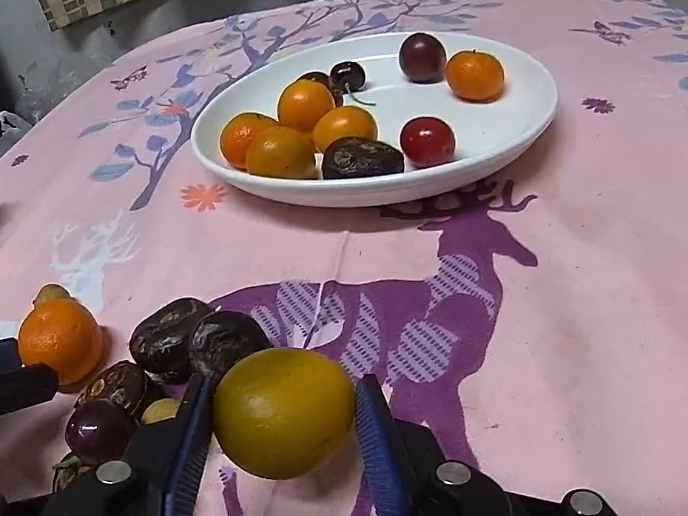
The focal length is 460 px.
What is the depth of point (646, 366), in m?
0.132
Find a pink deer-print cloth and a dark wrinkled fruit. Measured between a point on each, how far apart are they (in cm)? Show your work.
Pink deer-print cloth: at (642, 317), depth ~ 14.6 cm
Dark wrinkled fruit: at (350, 156), depth ~ 22.3 cm
Gap across the image ~ 13.8 cm
Depth gap = 22.3 - 14.6 = 7.7 cm
Distance = sqrt(gap across the image**2 + depth gap**2) = sqrt(13.8**2 + 7.7**2) = 15.8 cm
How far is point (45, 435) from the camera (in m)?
0.193
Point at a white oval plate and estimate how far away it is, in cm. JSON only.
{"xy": [498, 129], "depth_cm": 26.1}
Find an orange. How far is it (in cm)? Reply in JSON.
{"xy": [473, 73], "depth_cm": 27.8}
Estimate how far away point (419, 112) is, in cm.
30.4
